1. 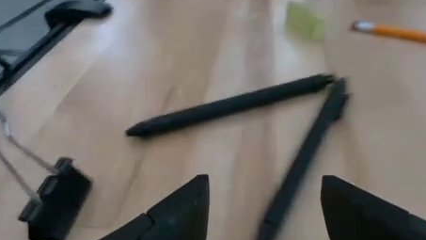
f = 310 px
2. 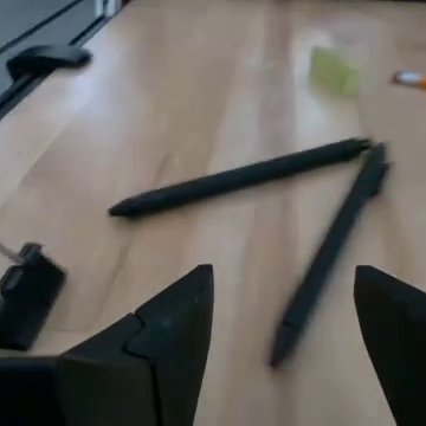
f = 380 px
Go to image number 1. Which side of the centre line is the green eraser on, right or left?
right
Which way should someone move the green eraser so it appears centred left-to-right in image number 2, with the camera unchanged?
left
